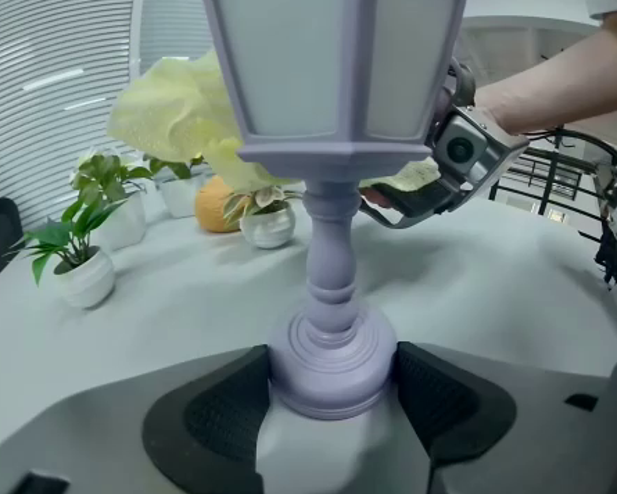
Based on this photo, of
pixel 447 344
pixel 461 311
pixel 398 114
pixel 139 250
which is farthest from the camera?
pixel 139 250

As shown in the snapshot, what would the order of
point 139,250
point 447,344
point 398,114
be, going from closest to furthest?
point 398,114 < point 447,344 < point 139,250

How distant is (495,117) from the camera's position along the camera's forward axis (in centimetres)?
11.5

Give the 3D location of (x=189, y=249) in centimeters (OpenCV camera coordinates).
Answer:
(-14.8, 0.3, 24.7)

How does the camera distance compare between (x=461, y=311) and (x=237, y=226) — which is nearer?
(x=461, y=311)

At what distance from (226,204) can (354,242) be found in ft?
0.468

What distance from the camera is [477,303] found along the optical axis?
13.3cm

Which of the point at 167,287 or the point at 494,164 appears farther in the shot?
the point at 167,287

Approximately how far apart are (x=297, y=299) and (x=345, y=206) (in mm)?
114

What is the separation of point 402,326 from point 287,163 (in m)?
0.129

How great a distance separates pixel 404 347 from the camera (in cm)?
9.5

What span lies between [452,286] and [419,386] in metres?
0.121

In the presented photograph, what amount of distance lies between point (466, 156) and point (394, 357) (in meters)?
0.133

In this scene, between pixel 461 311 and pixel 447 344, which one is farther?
pixel 461 311

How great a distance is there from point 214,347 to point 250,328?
0.027 m

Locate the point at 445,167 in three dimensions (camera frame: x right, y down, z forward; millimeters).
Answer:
(94, -56, 121)

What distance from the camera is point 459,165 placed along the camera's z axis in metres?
0.111

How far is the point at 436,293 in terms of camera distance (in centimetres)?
15.1

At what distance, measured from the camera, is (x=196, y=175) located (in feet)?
1.097

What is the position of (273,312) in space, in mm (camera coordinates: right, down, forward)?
(-26, 48, 150)

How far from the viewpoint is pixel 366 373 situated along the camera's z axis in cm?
8.5

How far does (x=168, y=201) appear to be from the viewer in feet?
1.104

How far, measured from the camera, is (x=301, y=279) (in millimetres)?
182
